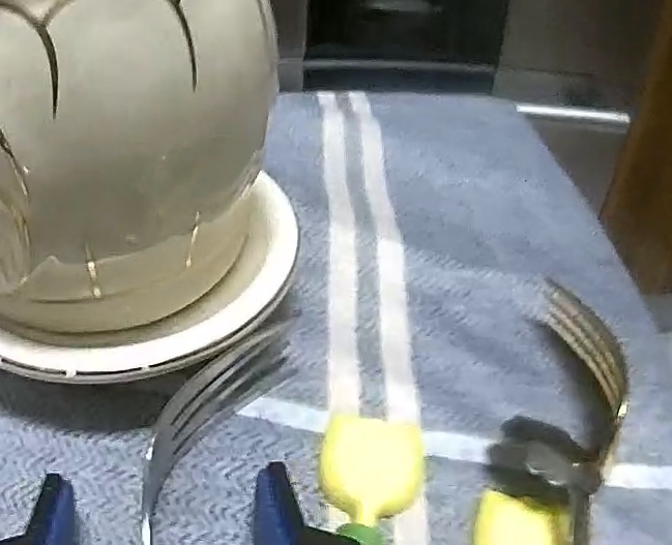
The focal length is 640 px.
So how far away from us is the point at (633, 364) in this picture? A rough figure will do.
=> 18 cm
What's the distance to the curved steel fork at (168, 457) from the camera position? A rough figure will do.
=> 14 cm
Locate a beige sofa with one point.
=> no beige sofa in this image
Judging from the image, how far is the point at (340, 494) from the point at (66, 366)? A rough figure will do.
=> 7 cm
